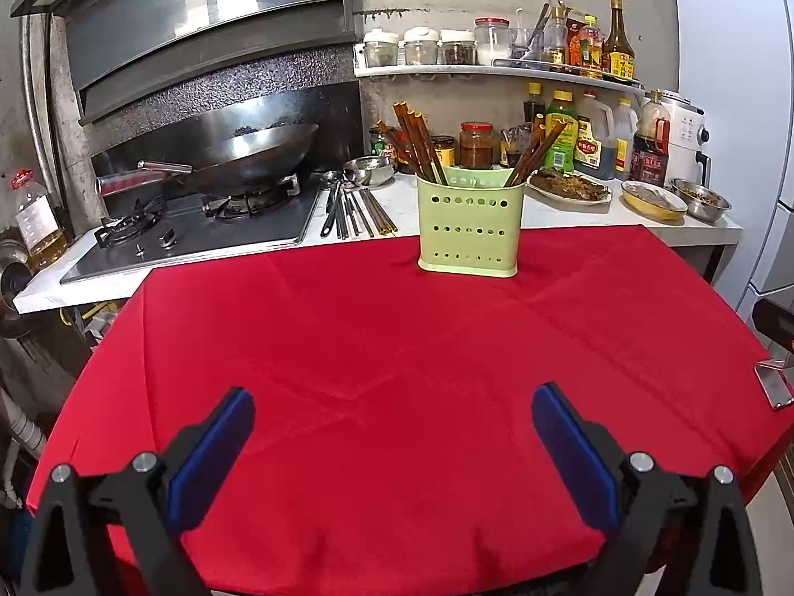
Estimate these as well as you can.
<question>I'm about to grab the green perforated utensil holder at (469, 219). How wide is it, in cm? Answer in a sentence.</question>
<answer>In reality, the green perforated utensil holder at (469, 219) is 13.3 cm wide.</answer>
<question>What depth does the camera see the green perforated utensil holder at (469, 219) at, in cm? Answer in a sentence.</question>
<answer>The camera depth at the green perforated utensil holder at (469, 219) is 42.9 cm.</answer>
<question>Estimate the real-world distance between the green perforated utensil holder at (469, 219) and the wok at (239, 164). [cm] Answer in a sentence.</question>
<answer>The segment joining the green perforated utensil holder at (469, 219) and the wok at (239, 164) has a length of 42.9 cm.</answer>
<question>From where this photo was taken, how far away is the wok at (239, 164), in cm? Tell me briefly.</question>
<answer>The depth of the wok at (239, 164) is 56.2 cm.</answer>
